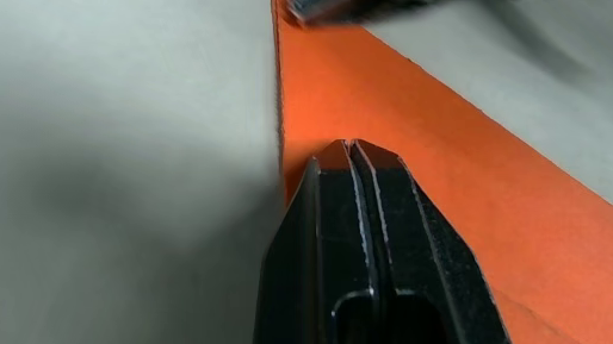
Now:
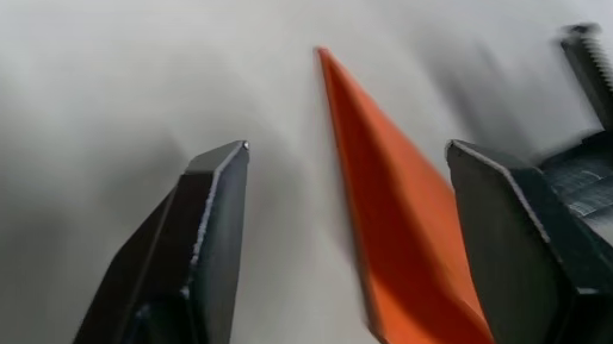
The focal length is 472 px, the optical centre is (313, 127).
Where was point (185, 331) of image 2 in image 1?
on the gripper
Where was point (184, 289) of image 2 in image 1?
on the gripper
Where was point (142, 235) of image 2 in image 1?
on the gripper
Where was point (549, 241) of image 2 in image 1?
on the gripper
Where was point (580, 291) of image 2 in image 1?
on the gripper
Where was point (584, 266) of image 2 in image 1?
on the gripper
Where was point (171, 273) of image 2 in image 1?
on the gripper
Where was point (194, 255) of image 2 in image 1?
on the gripper
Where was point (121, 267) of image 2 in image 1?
on the gripper
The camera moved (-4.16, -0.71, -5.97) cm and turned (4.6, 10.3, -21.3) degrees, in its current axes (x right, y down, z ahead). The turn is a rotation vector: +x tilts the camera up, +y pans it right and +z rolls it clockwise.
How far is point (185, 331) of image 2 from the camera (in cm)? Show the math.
In image 1: it moves with the camera, so can't triangulate
Depth ≈ 6.1 cm
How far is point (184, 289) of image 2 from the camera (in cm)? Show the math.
In image 1: it moves with the camera, so can't triangulate
Depth ≈ 5.8 cm
